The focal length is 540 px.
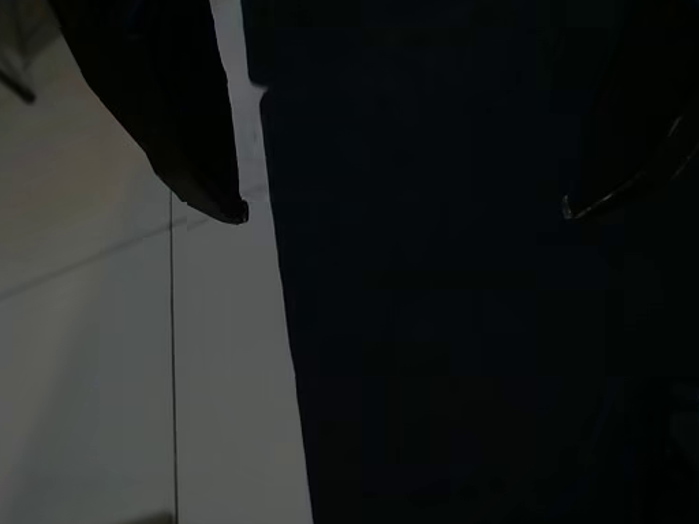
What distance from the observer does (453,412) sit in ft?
1.557

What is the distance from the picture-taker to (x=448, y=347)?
496mm

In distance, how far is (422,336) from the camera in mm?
505

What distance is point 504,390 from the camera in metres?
0.471

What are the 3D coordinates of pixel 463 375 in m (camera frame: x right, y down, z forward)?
(0.103, 0.103, 0.484)

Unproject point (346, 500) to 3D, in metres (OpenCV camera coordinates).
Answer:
(-0.003, 0.211, 0.472)

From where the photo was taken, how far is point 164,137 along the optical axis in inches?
3.08

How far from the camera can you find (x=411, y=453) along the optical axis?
0.471m

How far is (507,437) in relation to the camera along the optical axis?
0.457m

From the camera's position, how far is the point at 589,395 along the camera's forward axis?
1.485ft

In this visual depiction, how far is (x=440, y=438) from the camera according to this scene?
47.0 cm
